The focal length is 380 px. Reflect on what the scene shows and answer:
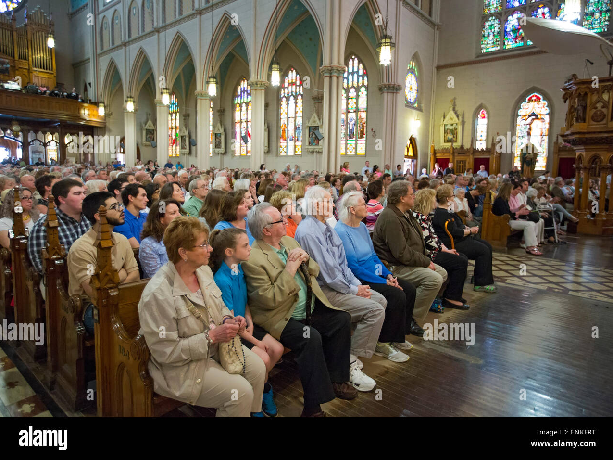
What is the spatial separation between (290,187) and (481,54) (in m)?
16.5

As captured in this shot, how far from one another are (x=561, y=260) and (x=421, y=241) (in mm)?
4350

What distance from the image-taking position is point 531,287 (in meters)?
5.38

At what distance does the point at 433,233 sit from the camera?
4579 mm

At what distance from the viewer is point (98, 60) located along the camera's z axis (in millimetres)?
24071

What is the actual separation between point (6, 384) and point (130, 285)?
1611 mm

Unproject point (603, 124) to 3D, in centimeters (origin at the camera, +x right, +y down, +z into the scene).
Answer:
(680, -241, 879)

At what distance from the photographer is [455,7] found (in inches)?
695

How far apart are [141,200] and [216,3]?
15724mm

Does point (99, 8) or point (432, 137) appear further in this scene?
point (99, 8)

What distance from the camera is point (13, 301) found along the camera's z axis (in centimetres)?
363

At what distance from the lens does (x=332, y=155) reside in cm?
1287

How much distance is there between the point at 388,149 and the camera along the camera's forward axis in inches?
620

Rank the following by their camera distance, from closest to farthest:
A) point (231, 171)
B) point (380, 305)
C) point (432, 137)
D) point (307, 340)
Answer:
point (307, 340)
point (380, 305)
point (231, 171)
point (432, 137)

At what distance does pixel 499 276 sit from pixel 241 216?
4453 mm

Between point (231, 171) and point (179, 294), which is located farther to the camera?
point (231, 171)

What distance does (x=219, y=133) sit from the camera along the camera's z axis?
21.6 metres

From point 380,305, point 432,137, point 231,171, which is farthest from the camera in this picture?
point 432,137

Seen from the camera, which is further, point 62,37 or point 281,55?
point 62,37

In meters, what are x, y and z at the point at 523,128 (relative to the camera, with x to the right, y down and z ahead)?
(9.12, -4.28, 16.14)

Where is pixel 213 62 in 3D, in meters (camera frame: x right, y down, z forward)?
(-4.12, -7.40, 16.96)

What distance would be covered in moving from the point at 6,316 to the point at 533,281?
651 cm

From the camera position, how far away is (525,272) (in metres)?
6.10
